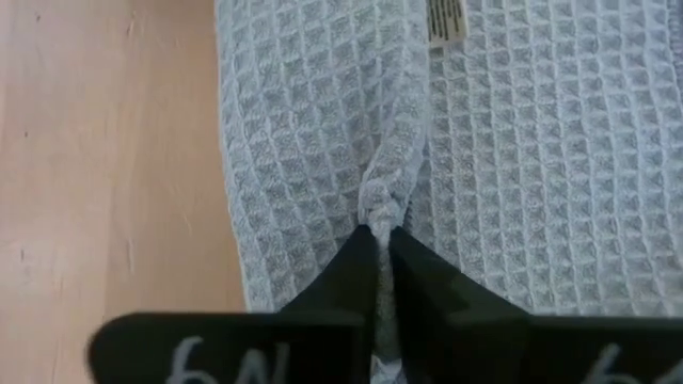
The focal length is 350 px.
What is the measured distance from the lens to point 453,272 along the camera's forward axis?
7.4 cm

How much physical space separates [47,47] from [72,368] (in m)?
0.126

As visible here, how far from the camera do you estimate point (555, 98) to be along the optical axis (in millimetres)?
122

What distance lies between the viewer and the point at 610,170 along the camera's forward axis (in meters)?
0.117

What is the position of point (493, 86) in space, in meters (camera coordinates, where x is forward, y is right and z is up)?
(0.124, 0.055, 0.038)

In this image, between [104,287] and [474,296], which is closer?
[474,296]

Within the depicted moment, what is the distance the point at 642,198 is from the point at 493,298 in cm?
9.1

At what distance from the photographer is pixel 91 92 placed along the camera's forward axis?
5.34 inches

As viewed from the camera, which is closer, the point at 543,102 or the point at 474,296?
the point at 474,296

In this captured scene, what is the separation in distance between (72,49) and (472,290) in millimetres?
170

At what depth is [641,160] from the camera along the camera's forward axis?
0.381 feet

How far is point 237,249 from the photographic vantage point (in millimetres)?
125

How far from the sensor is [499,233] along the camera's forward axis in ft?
0.389

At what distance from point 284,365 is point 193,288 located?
0.336ft

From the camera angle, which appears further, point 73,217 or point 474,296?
point 73,217

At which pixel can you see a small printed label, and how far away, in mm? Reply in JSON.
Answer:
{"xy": [446, 19], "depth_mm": 124}

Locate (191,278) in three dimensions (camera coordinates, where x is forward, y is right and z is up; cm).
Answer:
(12.6, -5.5, -3.1)

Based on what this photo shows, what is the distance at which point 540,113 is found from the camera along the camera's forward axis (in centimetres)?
12.2

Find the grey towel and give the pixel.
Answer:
(319, 160)
